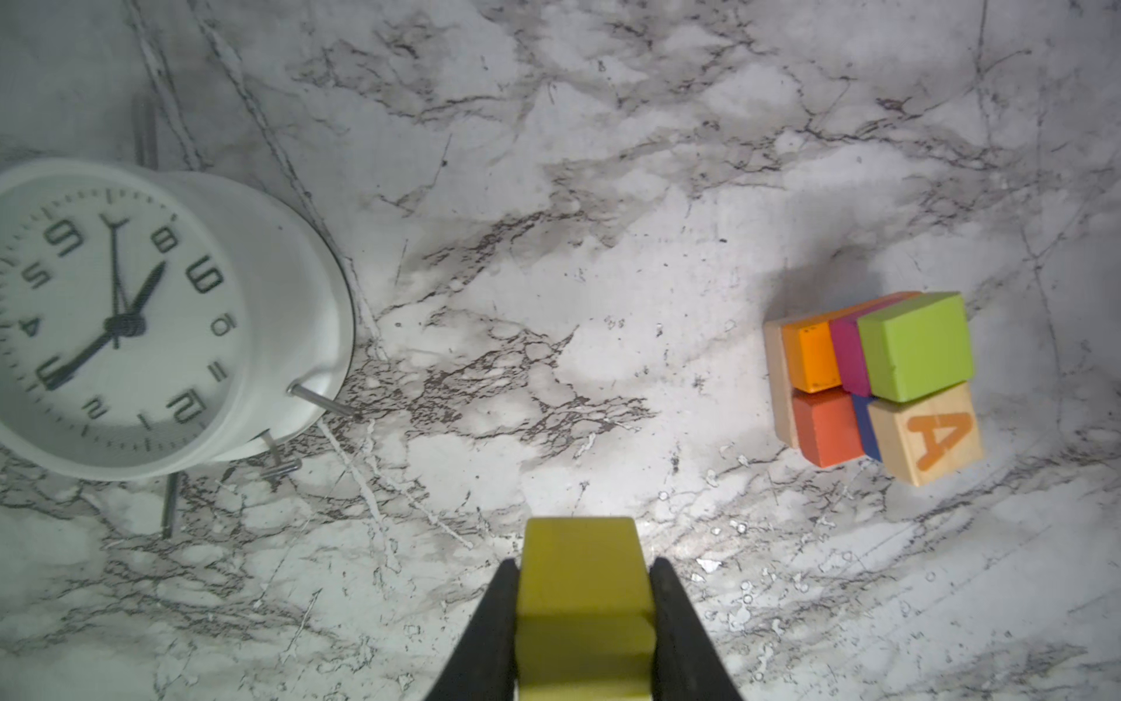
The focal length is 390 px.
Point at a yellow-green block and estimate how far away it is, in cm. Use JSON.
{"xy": [585, 594], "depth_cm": 8.4}
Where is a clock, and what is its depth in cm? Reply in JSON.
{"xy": [177, 298], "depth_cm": 13.9}
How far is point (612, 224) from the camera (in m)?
0.187
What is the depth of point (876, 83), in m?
0.186
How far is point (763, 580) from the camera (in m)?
0.218
